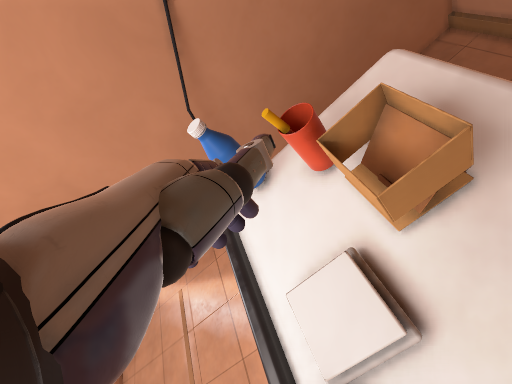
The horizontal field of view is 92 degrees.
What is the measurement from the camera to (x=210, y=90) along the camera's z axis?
1.26 meters

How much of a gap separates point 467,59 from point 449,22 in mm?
316

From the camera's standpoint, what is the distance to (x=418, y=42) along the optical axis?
4.887ft

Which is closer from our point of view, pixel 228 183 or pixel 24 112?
pixel 228 183

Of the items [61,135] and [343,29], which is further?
[343,29]

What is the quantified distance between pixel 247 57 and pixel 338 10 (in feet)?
1.67

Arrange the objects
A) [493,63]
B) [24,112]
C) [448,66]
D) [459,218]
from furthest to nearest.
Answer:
[493,63] → [24,112] → [448,66] → [459,218]

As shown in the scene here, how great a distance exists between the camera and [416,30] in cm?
143.4

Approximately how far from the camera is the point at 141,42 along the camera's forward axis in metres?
1.04

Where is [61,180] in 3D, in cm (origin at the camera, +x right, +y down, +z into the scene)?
(-102.1, -6.0, 129.3)

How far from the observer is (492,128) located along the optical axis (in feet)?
1.26

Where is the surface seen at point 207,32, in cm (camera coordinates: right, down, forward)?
(-21.5, -70.8, 109.4)

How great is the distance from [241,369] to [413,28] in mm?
2166

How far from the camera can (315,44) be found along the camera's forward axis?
50.73 inches

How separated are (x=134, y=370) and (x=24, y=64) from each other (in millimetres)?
2087

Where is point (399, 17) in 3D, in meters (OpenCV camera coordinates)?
(0.786, -0.956, 1.349)

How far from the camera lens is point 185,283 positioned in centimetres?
196.2

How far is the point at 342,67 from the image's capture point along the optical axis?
1425mm

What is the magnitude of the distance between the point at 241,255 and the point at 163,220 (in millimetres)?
515

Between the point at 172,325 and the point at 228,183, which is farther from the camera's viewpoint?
the point at 172,325

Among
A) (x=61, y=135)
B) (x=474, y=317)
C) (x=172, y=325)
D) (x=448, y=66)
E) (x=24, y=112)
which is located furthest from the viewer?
(x=172, y=325)

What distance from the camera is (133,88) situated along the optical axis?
1.14 m

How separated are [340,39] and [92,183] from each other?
5.111ft
